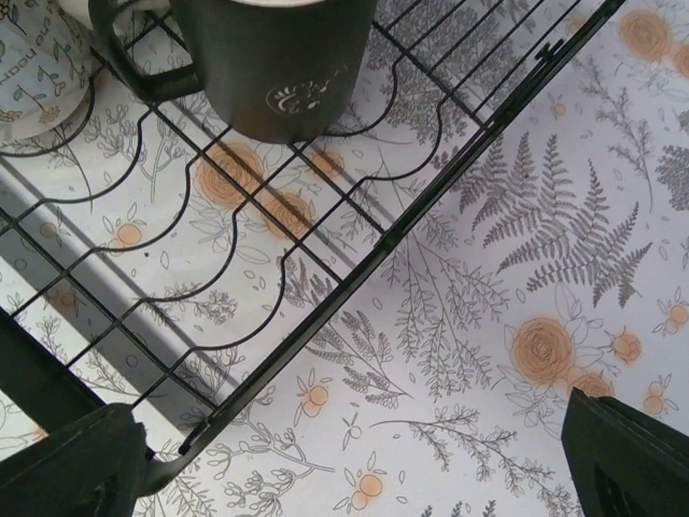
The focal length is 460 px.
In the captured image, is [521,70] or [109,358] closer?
[109,358]

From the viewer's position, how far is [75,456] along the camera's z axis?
76 millimetres

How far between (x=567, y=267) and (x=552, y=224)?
29 millimetres

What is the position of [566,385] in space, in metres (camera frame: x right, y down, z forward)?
(0.136, 0.077, 0.277)

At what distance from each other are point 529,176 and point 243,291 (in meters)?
0.193

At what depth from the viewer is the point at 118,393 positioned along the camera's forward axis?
24.6 centimetres

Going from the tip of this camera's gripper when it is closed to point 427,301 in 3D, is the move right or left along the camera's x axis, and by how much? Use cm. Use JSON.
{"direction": "right", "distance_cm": 4.6}

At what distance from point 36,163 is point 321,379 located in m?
0.200

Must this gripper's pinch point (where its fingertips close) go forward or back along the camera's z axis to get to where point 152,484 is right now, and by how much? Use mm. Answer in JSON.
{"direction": "forward", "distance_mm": 87}

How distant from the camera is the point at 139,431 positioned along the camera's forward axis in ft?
0.319

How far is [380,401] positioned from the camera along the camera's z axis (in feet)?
0.860

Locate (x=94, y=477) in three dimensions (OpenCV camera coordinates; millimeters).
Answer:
(-44, 38, 80)

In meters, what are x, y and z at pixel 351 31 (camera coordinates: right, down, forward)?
(0.003, -0.084, 0.172)

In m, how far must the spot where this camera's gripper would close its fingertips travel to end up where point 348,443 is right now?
0.175

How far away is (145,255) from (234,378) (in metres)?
0.084

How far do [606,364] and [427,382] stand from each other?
11.6 centimetres

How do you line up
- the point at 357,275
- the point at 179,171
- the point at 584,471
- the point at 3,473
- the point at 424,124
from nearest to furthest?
the point at 3,473
the point at 584,471
the point at 357,275
the point at 179,171
the point at 424,124

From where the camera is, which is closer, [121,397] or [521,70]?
[121,397]

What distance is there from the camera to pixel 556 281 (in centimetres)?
28.6

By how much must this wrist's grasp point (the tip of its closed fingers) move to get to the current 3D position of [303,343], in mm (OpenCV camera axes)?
(-24, 6, 126)

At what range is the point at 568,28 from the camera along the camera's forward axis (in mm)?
313

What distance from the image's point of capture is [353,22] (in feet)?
0.544

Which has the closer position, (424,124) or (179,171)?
(179,171)

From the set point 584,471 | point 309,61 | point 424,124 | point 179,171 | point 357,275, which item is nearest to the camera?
point 584,471

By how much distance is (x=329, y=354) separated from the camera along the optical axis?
26.3 centimetres

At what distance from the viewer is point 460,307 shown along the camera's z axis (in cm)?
27.6

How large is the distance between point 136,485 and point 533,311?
0.246 meters
